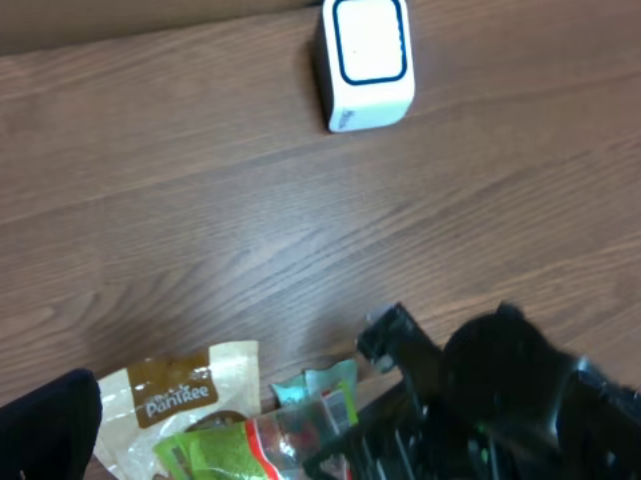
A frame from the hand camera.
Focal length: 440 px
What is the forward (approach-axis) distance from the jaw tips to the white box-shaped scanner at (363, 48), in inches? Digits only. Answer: 15.7
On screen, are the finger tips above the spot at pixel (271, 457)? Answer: yes
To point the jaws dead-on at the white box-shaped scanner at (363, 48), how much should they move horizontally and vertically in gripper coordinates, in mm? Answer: right 40 and up 55
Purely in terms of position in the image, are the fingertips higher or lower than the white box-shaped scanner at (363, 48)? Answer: lower
